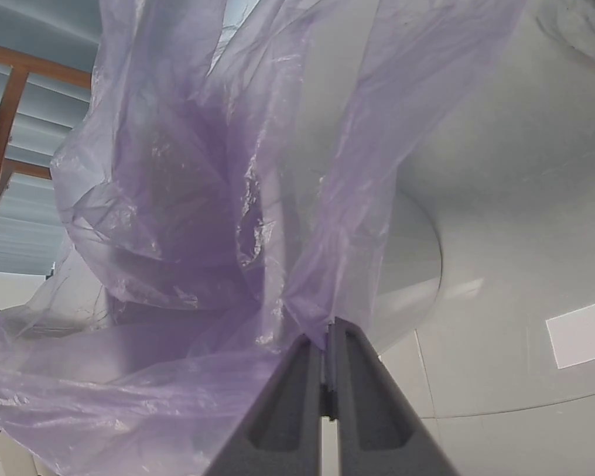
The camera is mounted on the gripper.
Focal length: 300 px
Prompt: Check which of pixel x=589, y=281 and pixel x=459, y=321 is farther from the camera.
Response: pixel x=459, y=321

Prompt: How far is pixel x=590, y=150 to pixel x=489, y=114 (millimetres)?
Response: 106

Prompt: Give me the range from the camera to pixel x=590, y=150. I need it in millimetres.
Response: 187

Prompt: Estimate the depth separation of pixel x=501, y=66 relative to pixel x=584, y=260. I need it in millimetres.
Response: 45

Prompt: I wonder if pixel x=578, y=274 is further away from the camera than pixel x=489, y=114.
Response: no

